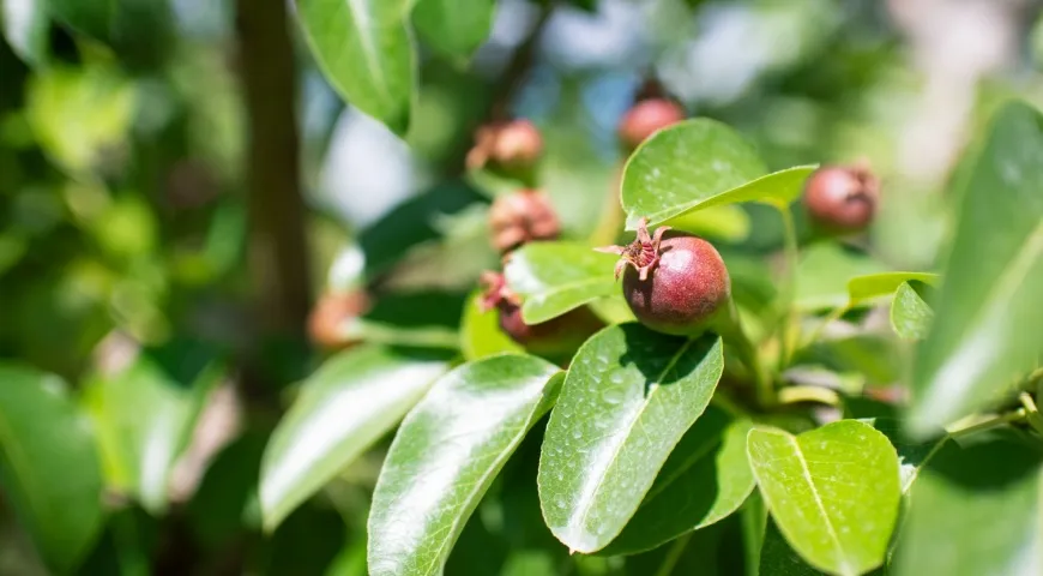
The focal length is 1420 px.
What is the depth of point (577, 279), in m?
0.29
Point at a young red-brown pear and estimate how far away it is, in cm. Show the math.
Pixel: (674, 281)
Opposite edges: (597, 249), (729, 318)
Apparent span = sqrt((729 - 597)**2 + (318 - 249)**2) = 149 px
Actual span ~ 2.8 cm
Depth = focal length * actual span / apparent span = 1420 * 2.8 / 149 = 26.7 cm
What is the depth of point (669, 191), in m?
0.27
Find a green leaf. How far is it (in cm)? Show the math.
Pixel: (619, 427)
Opposite edges: (556, 535), (671, 339)
Apparent span = sqrt((671 - 556)**2 + (535 - 339)**2) = 227 px
Actual span ~ 4.1 cm
Depth = focal length * actual span / apparent span = 1420 * 4.1 / 227 = 25.6 cm
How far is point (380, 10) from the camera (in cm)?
30.1
